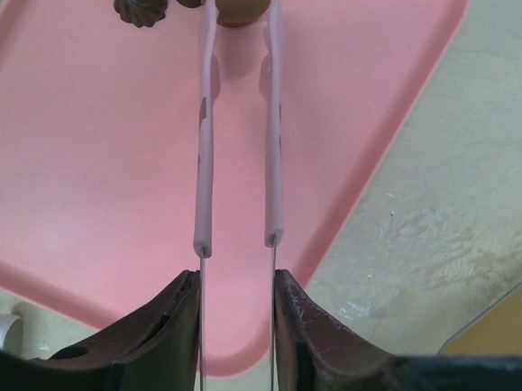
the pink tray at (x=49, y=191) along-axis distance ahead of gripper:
74 mm
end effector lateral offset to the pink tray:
110 mm to the left
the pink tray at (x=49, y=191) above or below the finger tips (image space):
above
